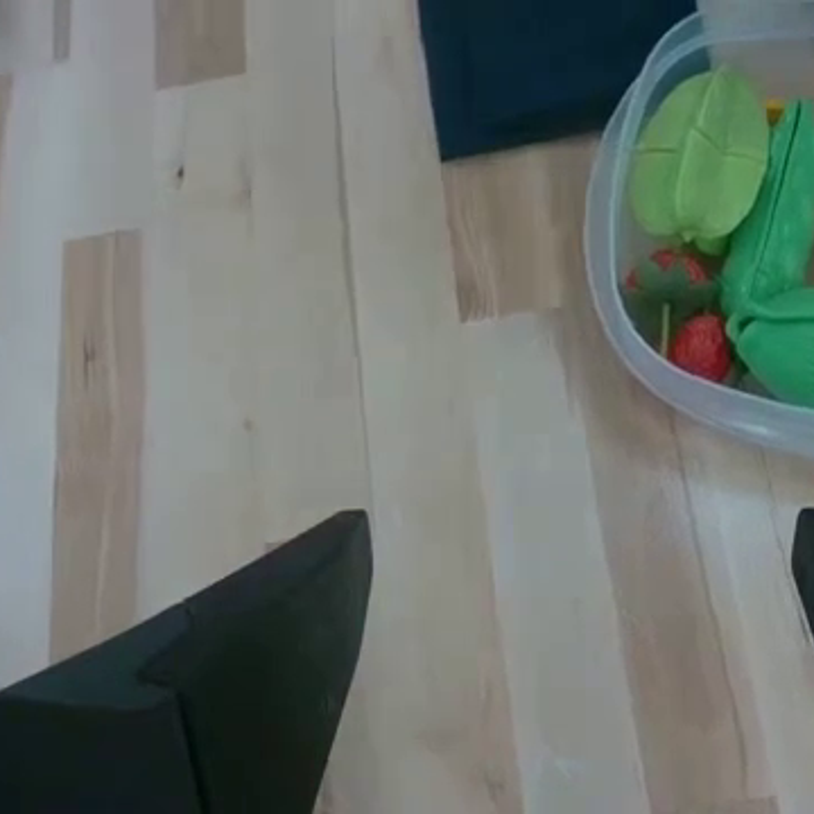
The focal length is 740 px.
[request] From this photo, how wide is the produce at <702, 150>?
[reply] 4.8 cm.
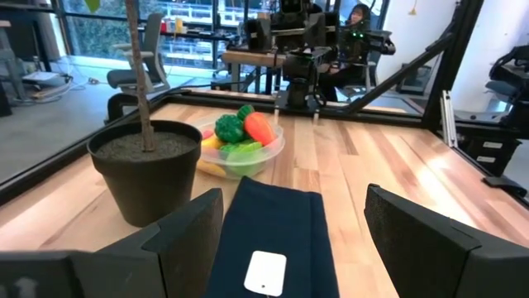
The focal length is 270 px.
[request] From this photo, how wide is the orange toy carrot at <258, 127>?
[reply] 3.8 cm.
